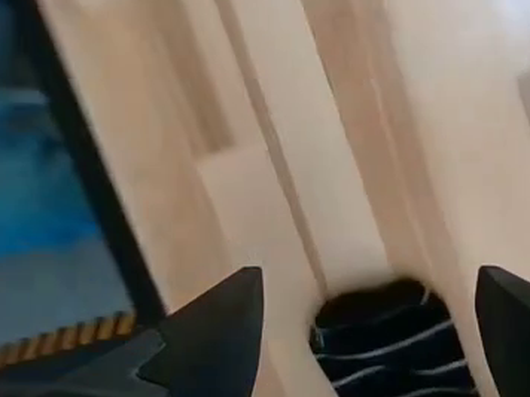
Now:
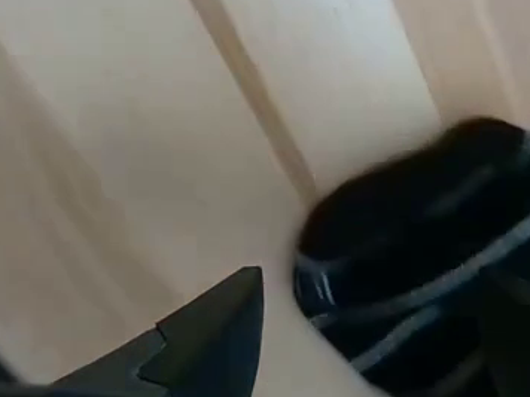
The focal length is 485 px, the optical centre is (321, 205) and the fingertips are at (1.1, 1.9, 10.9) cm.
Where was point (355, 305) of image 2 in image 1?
[335, 354]
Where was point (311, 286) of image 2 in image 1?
[315, 338]
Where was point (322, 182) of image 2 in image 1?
[331, 290]
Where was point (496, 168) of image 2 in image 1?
[411, 306]
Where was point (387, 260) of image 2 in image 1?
[354, 335]
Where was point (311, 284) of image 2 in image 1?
[315, 338]
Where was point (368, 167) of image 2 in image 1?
[354, 289]
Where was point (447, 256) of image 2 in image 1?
[387, 339]
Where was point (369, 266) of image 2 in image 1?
[346, 336]
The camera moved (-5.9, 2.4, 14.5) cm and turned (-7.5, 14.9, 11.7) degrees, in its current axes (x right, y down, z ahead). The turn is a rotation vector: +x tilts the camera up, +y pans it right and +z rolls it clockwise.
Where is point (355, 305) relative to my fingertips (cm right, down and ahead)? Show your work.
Same point in image 1: (335, 354)
Lens distortion: small
Corrected for the turn = (335, 354) rotated by (7.5, -14.9, -11.7) degrees = (233, 296)
Shift in x = 233 - 355 = -122 px
Pixels from centre = 233 - 321 = -88 px
Depth = (focal length * move right - pixels from centre * move ahead) / shift = (485 * (-5.9) - (-88) * 14.5) / (-122) = (-2861.5 - (-1276)) / (-122) = -1585.5 / (-122) = 13.0 cm
Right of the camera = (x - centre x) * depth / focal length = (355 - 321) * 13.0 / 485 = 0.9 cm
Down from the camera = (y - centre y) * depth / focal length = (305 - 205) * 13.0 / 485 = 2.7 cm
Offset = (right, down, depth) - fingertips = (0.9, 2.7, 13.0) - (1.1, 1.9, 10.9) = (-0.2, 0.8, 2.1) cm
Between the fingers? no
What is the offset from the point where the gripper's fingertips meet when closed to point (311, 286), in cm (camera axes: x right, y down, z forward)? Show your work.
Same point in image 1: (315, 338)
Lens distortion: small
Corrected for the turn = (315, 338) rotated by (7.5, -14.9, -11.7) degrees = (209, 286)
Shift in x = 209 - 311 = -102 px
Pixels from centre = 209 - 321 = -112 px
Depth = (focal length * move right - pixels from centre * move ahead) / shift = (485 * (-5.9) - (-112) * 14.5) / (-102) = (-2861.5 - (-1624)) / (-102) = -1237.5 / (-102) = 12.1 cm
Right of the camera = (x - centre x) * depth / focal length = (311 - 321) * 12.1 / 485 = -0.2 cm
Down from the camera = (y - centre y) * depth / focal length = (286 - 205) * 12.1 / 485 = 2.0 cm
Offset = (right, down, depth) - fingertips = (-0.2, 2.0, 12.1) - (1.1, 1.9, 10.9) = (-1.3, 0.1, 1.2) cm
Between the fingers? maybe
